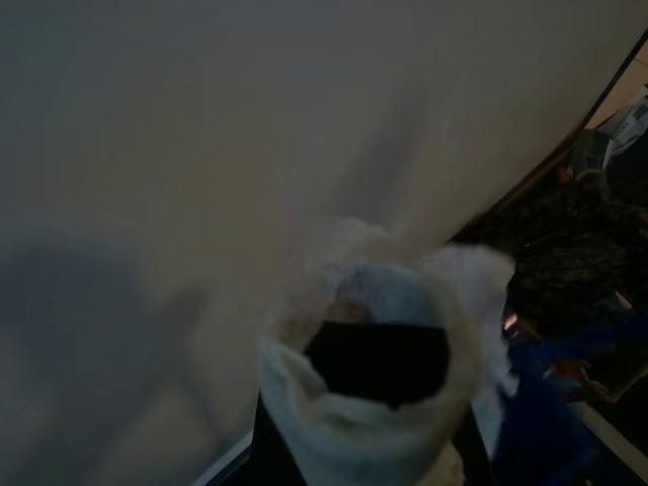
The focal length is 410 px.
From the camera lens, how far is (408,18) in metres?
0.207

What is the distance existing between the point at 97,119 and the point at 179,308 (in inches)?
5.41

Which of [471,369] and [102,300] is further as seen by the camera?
[102,300]

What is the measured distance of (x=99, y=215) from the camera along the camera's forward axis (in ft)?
0.553

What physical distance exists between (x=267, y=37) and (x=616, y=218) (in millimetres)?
645

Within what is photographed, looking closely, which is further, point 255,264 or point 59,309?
point 255,264

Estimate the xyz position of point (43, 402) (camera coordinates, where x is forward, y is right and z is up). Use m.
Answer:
(0.230, -0.157, -0.090)

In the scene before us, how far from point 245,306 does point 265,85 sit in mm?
176

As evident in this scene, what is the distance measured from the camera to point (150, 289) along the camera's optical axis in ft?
0.728

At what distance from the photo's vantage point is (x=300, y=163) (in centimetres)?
23.1

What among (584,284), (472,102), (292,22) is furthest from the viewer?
(584,284)

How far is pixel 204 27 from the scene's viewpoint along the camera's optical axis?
0.469 feet

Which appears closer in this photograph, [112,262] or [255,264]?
[112,262]

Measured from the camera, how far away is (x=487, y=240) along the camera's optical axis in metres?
0.601

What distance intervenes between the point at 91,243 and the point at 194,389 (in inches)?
8.85

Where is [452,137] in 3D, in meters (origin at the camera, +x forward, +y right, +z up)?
(0.344, 0.105, 0.085)

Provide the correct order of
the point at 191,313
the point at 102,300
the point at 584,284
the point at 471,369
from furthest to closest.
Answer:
the point at 584,284 → the point at 191,313 → the point at 102,300 → the point at 471,369

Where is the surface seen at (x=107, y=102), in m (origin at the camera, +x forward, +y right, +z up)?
(0.140, -0.074, 0.047)

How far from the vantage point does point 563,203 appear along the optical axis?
61.4 cm

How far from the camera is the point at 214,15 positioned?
0.467 feet

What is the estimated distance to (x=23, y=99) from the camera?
4.88 inches
